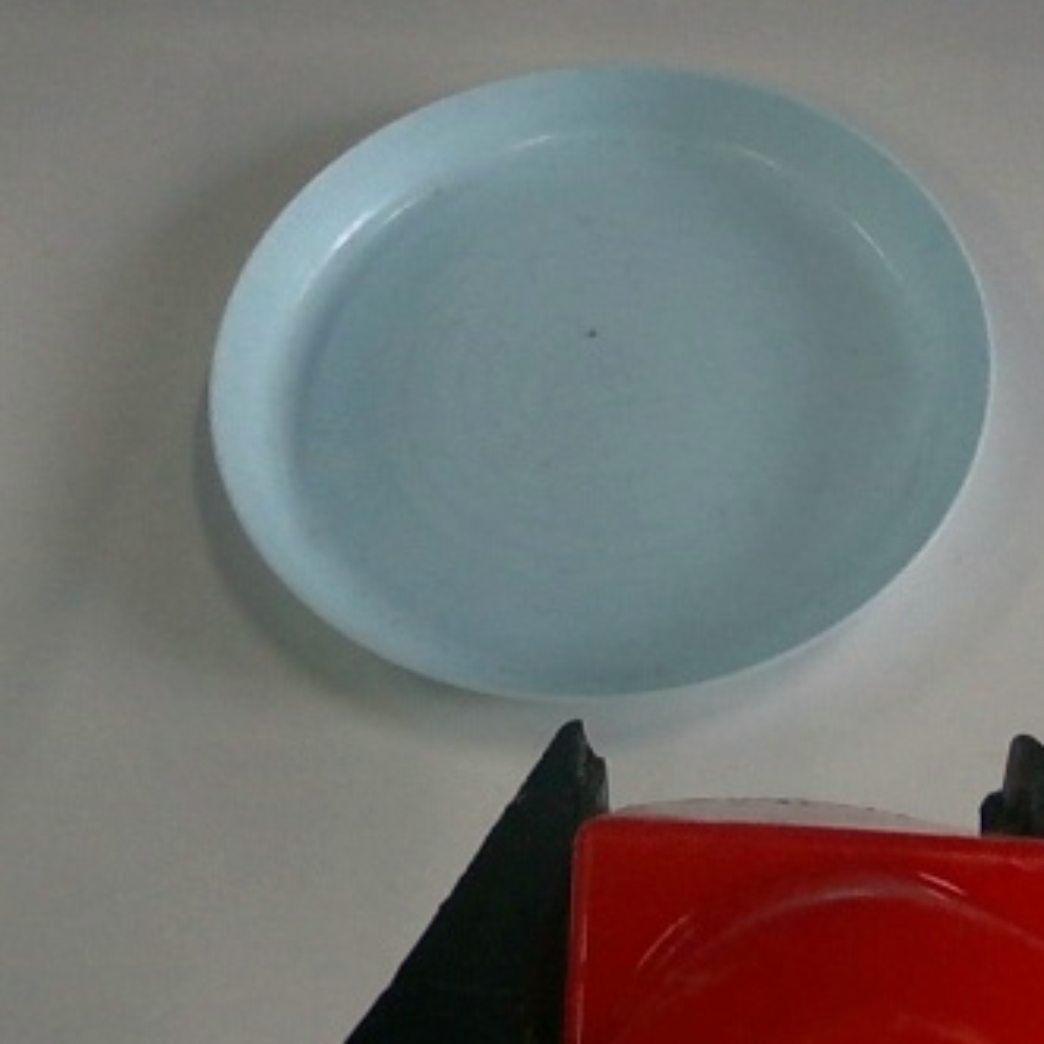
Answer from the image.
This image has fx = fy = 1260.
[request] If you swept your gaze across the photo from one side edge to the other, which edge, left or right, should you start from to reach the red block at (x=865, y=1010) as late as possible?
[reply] left
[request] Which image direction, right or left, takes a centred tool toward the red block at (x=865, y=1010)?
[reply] right
